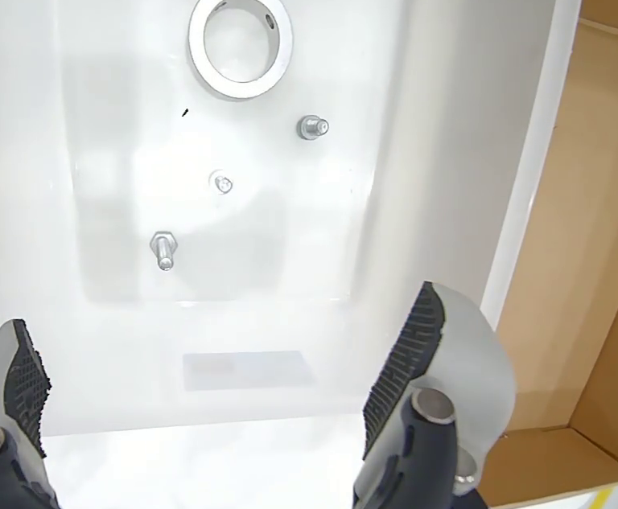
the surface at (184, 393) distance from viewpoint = 0.240 m.
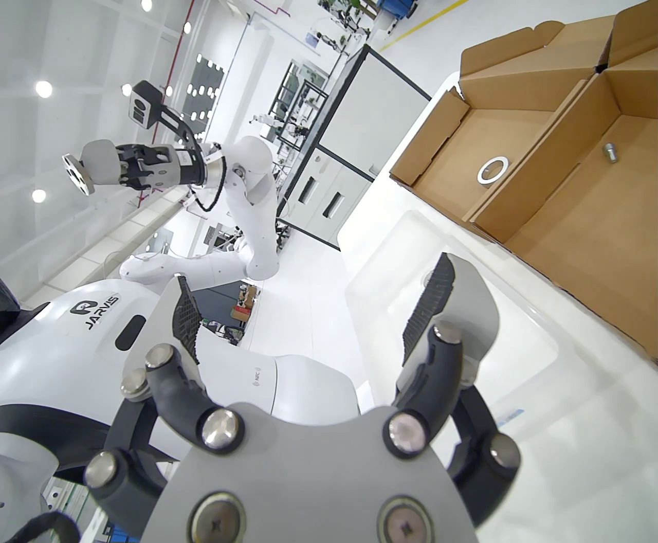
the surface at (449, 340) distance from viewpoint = 0.072 m.
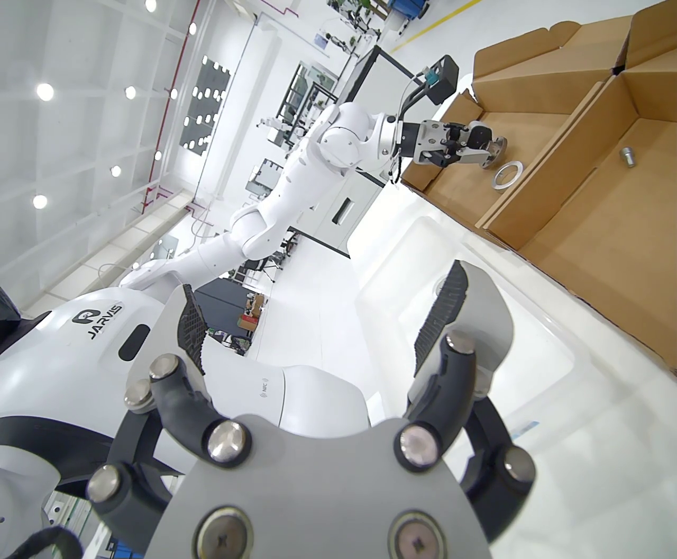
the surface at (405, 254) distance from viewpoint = 0.425 m.
